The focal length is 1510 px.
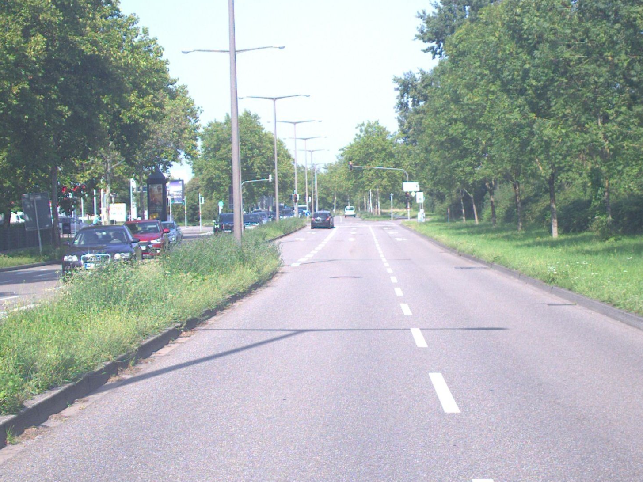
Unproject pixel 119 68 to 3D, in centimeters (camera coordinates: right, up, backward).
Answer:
(-817, 694, -6143)

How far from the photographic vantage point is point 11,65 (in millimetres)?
55593

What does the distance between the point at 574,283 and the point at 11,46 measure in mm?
30935

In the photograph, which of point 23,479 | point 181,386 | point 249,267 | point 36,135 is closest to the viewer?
point 23,479

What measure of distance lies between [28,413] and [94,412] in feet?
4.61

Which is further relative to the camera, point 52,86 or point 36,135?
point 36,135

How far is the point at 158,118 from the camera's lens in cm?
7433

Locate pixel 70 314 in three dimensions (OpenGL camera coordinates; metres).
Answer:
(-2.77, -0.81, -16.71)

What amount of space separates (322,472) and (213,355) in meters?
7.65

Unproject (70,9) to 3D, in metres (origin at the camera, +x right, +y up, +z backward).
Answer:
(-9.54, 8.78, -57.69)

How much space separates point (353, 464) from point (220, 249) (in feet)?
69.9

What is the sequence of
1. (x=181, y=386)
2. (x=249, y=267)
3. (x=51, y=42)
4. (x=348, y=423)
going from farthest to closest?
(x=51, y=42), (x=249, y=267), (x=181, y=386), (x=348, y=423)

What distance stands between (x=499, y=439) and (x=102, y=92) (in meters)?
52.6

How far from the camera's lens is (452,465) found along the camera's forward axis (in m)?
9.47

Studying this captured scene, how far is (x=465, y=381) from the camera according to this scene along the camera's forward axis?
1427cm

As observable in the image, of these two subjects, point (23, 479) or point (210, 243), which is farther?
point (210, 243)

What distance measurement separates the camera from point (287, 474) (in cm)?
915

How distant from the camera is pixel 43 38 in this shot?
5842cm

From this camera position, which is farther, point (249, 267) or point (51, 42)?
point (51, 42)

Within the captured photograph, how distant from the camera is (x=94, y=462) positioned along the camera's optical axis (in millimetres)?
9507

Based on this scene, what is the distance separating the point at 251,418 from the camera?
453 inches

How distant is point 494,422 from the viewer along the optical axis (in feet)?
37.1

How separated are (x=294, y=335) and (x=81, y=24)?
4145 cm
